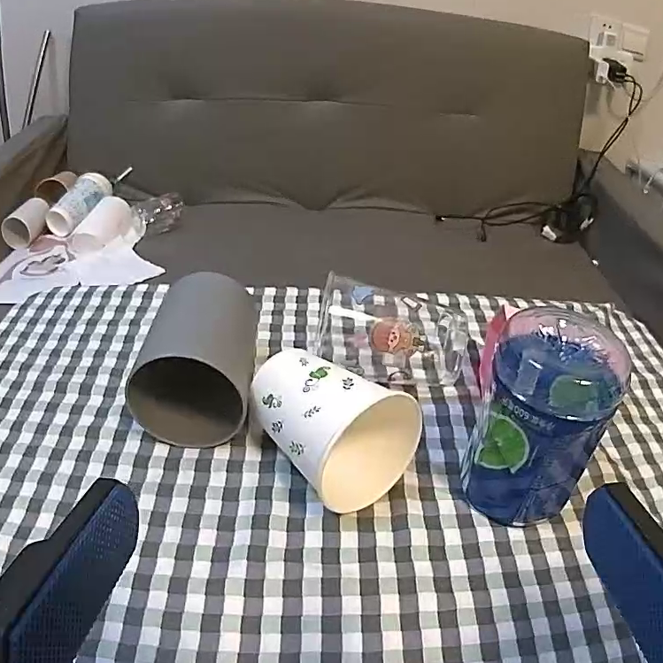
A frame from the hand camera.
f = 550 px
Operator: To make space for a caption beside the white paper cup at (343,421), away from the grey cup at (190,378), should the image be padded on the right or left edge?
(A) left
(B) right
Robot: B
Operator: From the camera's view, the white paper cup at (343,421) is on which side of the grey cup at (190,378): right or left?
(A) left
(B) right
Robot: B
